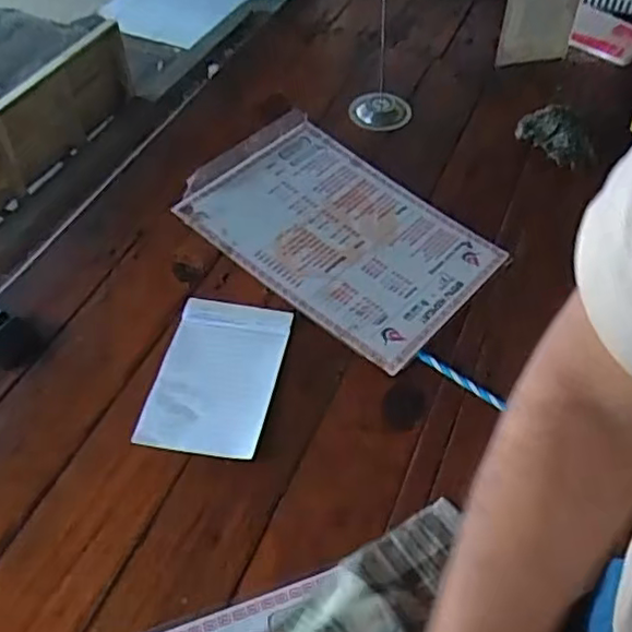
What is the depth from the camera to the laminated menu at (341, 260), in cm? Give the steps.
Edges: (215, 158), (452, 317)
True size across the line of sight: about 30.8 cm
Size in pixels = sqrt((452 - 215)^2 + (317 - 158)^2) = 285 px
Focal length: about 680 px
Distance = focal length * true size / size in pixels = 680 * 30.8 / 285 = 73.5 cm
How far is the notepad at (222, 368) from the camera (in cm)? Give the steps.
Edges: (235, 304), (190, 454)
True size across the line of sight: about 14.3 cm
Size in pixels = sqrt((235 - 190)^2 + (454 - 304)^2) = 157 px
Distance = focal length * true size / size in pixels = 680 * 14.3 / 157 = 61.9 cm
